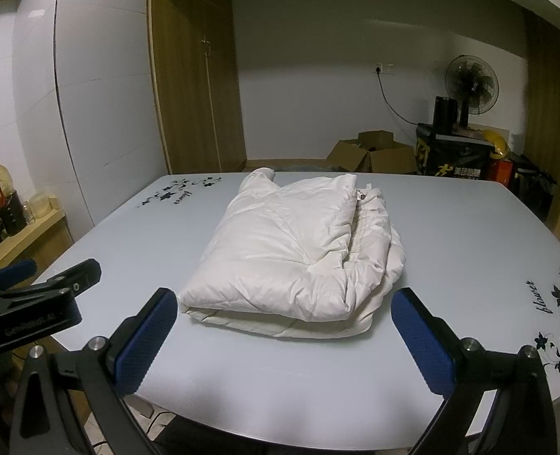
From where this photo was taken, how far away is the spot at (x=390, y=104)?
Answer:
~1634 mm.
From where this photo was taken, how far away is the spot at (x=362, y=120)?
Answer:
~1753 mm.
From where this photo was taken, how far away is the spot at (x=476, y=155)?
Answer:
~1267 mm.
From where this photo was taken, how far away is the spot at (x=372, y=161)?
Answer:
~1381 mm.
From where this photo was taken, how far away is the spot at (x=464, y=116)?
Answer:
~1332 mm.
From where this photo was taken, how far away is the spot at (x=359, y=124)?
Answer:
~1773 mm.
